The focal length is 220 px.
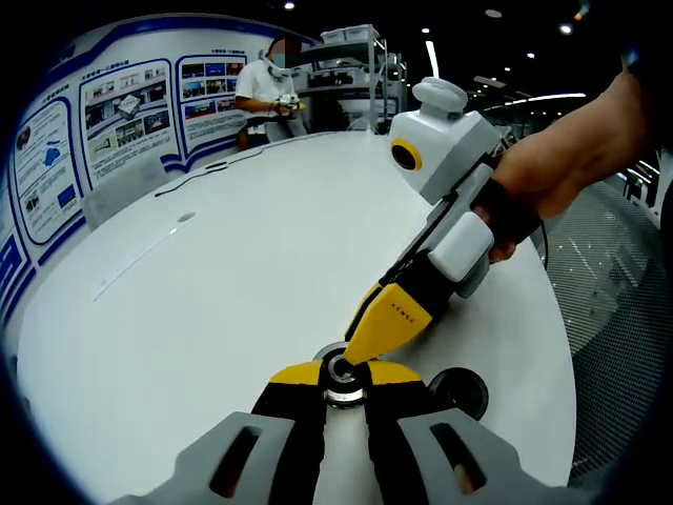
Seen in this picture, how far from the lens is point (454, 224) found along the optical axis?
10.1 centimetres

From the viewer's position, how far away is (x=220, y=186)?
1.664 feet

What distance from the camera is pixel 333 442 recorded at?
9.7 cm

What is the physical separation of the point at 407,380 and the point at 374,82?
2.432m

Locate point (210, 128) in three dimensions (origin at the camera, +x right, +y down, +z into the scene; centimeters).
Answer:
(-137.5, -137.3, 177.3)

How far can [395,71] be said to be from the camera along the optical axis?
2.553 meters

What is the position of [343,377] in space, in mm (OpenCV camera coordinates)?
(2, 74, 124)

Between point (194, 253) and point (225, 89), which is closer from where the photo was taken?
point (194, 253)

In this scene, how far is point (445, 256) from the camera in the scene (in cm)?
9.9

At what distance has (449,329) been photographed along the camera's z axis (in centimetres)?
15.7

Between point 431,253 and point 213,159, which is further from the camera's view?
point 213,159

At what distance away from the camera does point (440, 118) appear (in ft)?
0.379

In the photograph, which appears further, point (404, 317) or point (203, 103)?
point (203, 103)

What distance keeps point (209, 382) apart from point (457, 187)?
0.718 feet

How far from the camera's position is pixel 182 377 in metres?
0.123

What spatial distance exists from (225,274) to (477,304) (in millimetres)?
259

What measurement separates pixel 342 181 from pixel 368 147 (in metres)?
0.494

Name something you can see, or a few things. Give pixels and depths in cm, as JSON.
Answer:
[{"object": "small metal wheel", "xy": [338, 368], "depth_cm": 12.6}]
